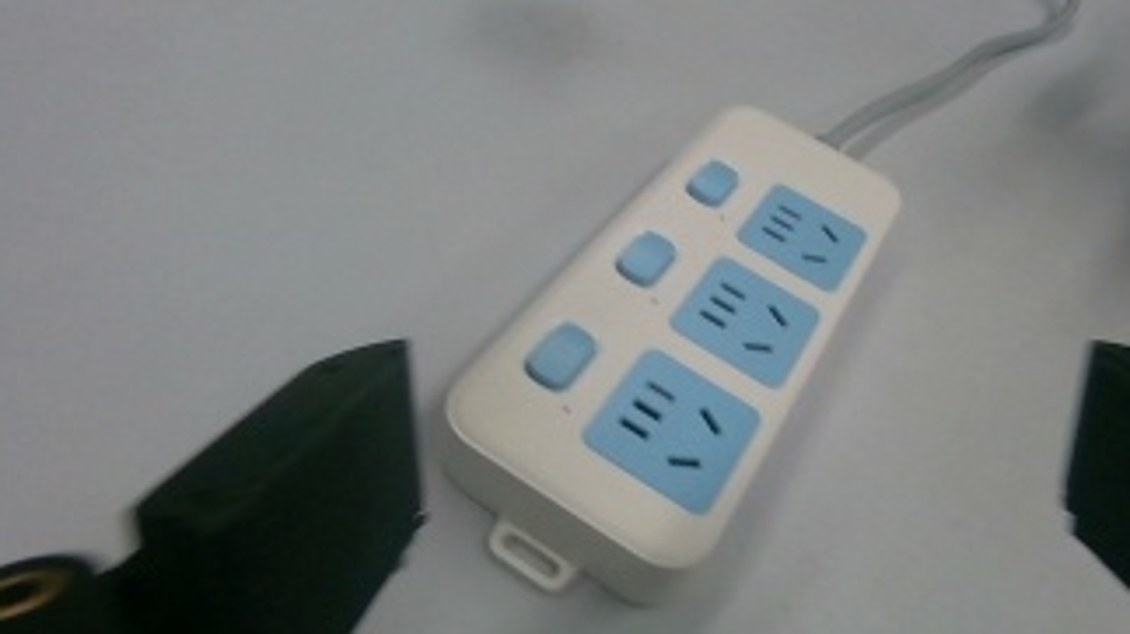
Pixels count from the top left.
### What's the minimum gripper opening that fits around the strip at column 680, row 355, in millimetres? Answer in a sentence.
Measured across, the strip at column 680, row 355 comes to 72 millimetres.

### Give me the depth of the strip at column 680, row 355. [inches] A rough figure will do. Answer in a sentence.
The distance from the camera to the strip at column 680, row 355 is 8 inches.

